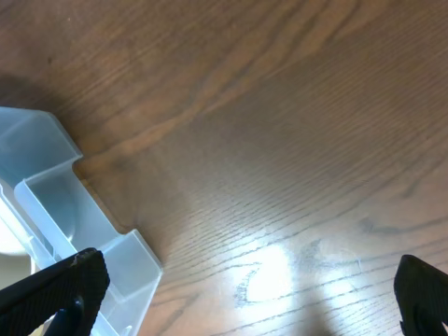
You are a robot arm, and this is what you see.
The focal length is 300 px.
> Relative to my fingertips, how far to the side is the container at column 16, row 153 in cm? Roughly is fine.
left by 21
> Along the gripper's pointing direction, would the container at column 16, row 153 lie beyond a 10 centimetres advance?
yep
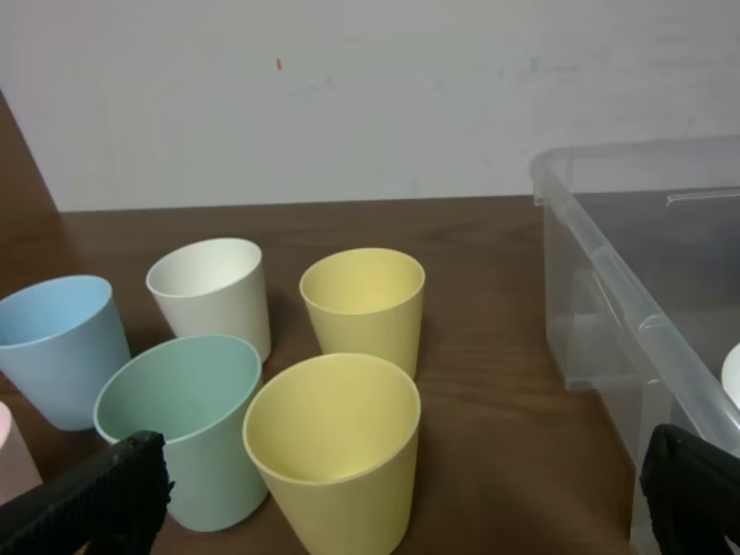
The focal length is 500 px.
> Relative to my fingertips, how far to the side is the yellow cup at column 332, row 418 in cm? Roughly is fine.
left by 3
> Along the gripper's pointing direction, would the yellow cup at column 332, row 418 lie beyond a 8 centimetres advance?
yep
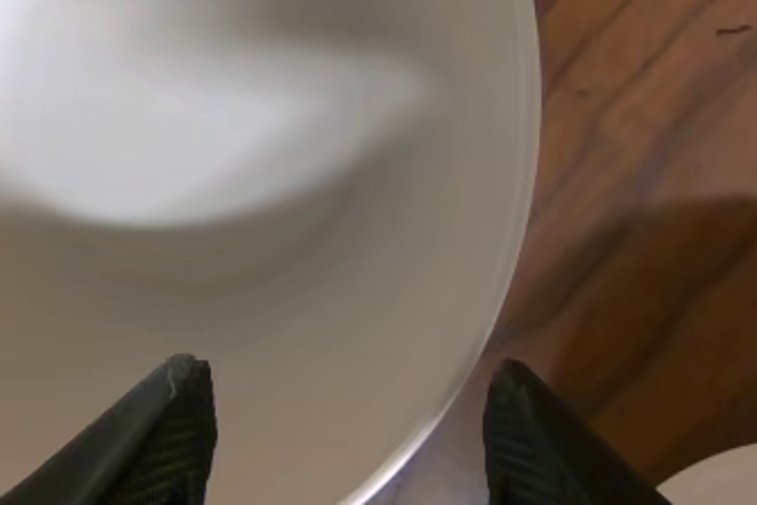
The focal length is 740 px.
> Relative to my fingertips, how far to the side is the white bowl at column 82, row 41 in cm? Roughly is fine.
left by 7
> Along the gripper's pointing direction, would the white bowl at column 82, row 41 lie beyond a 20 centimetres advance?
nope
